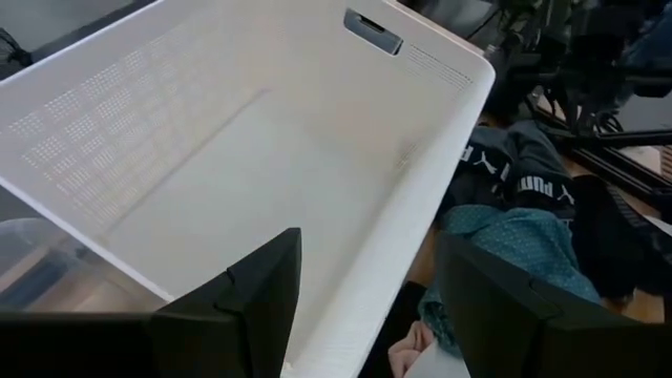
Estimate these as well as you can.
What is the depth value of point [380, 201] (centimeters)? 50.8
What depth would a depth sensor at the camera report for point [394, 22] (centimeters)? 39.5
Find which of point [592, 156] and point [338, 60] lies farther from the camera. point [592, 156]
